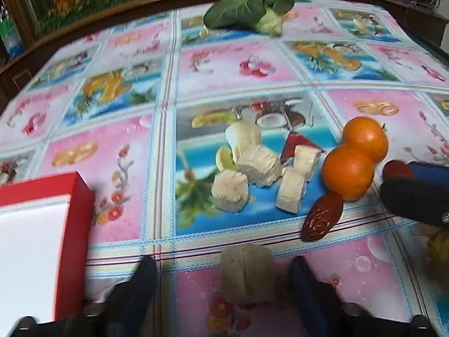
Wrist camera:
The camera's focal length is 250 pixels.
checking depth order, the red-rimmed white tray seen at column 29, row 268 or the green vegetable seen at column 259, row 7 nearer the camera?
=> the red-rimmed white tray
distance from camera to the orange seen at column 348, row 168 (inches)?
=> roughly 4.9 inches
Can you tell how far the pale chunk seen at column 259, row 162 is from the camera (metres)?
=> roughly 0.137 metres
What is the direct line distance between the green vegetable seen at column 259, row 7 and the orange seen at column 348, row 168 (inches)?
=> roughly 11.6 inches
